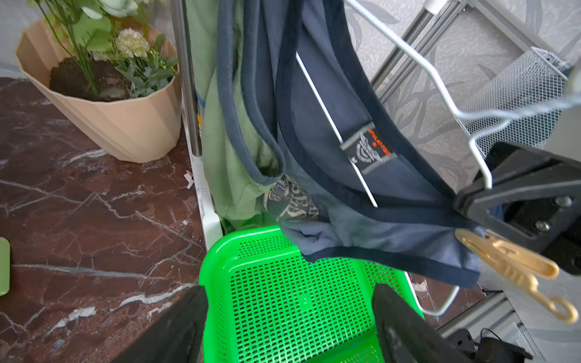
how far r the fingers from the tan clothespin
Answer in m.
0.174 m
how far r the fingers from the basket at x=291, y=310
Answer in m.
0.353 m
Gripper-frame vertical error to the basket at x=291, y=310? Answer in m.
down 0.301 m
